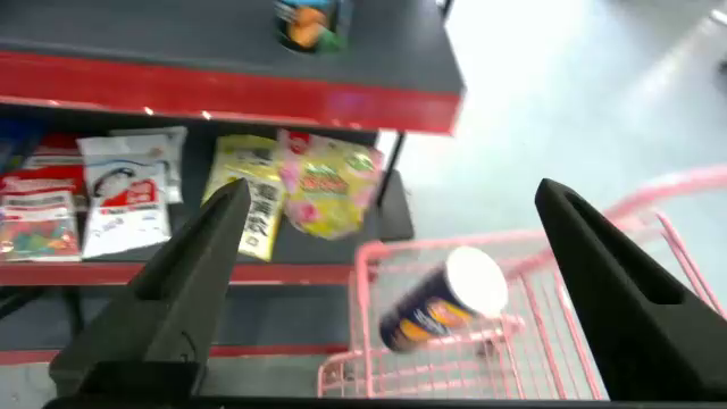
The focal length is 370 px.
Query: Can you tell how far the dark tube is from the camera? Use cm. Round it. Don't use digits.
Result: thirty-nine centimetres
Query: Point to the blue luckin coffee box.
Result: not found
